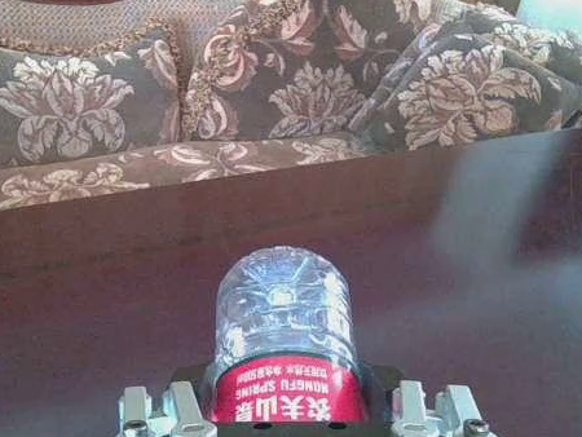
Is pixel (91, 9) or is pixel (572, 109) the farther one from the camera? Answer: Pixel (91, 9)
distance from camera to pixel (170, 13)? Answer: Around 1402 millimetres
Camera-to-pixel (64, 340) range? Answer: Around 269 millimetres
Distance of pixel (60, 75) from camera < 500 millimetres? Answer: Nope
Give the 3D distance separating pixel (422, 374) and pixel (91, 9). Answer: Around 1366 millimetres
